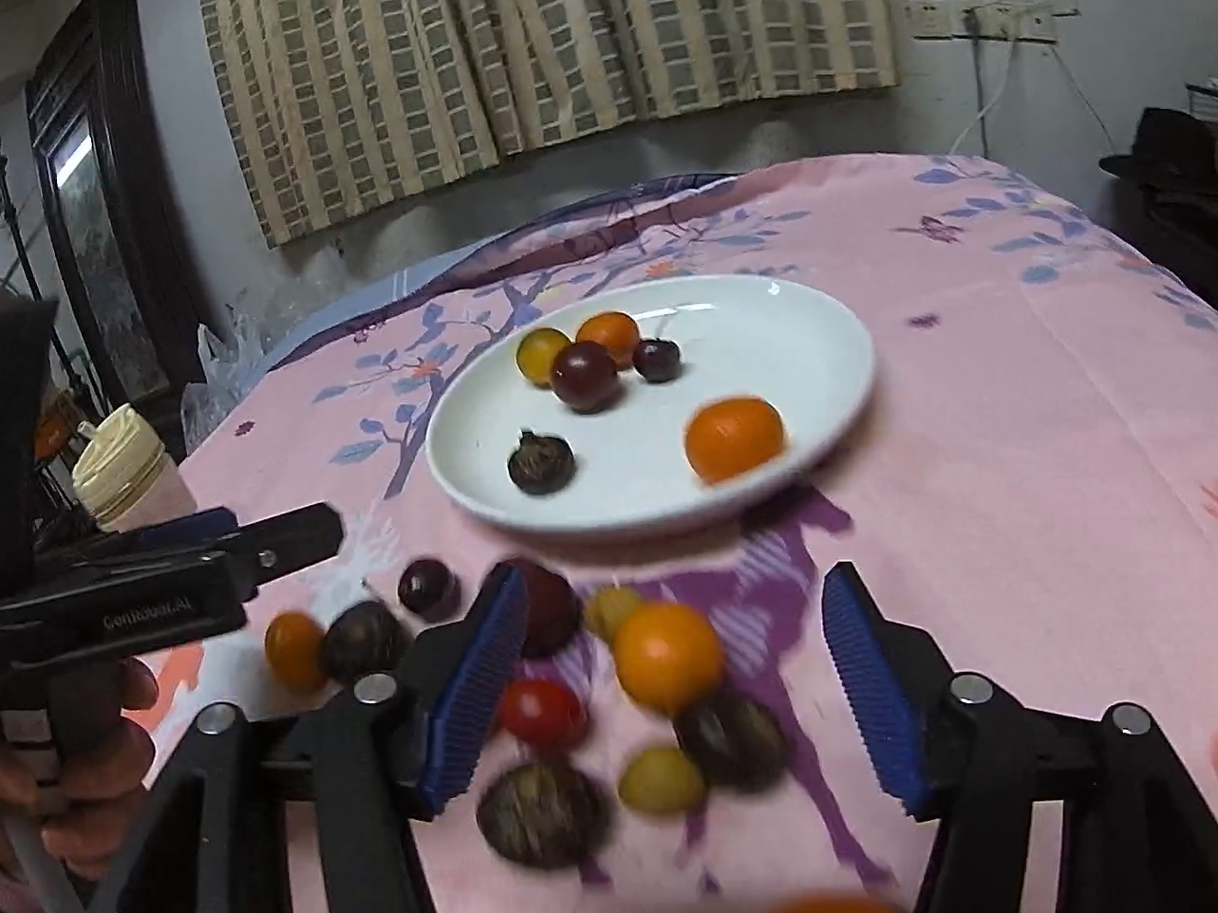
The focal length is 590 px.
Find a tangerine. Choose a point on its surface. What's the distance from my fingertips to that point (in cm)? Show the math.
Where the fingertips would meet: at (681, 586), depth ≈ 12.9 cm
Tangerine: at (733, 436), depth ≈ 24.7 cm
Forward = object depth − fingertip depth = 24.7 − 12.9 = 11.8 cm
Right of the fingertips ≈ 2.3 cm
Down from the fingertips ≈ -3.2 cm
Distance = √(forward² + right² + down²) = √(11.8² + 2.3² + (-3.2)²) = 12.4 cm
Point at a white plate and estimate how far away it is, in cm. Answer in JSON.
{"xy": [780, 342], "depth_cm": 36.3}
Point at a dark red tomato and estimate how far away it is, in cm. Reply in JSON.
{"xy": [543, 715], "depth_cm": 17.4}
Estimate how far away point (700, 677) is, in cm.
17.4
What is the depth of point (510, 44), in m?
0.879
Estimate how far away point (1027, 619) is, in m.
0.177
